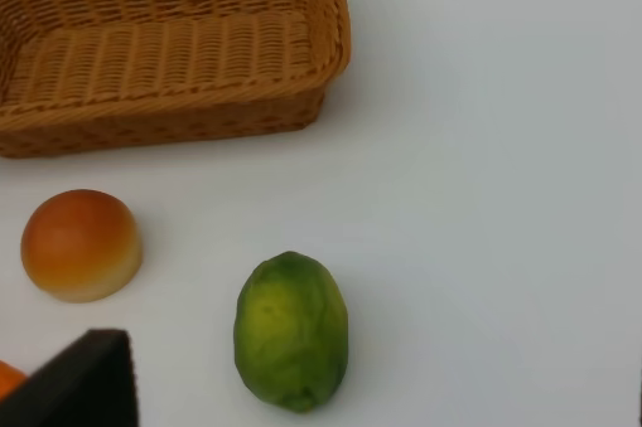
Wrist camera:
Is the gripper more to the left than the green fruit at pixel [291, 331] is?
No.

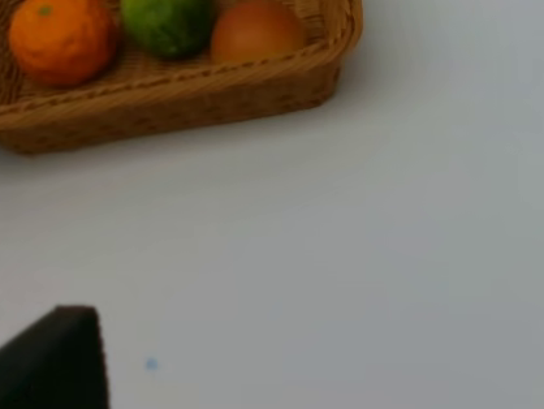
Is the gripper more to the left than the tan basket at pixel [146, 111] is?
No.

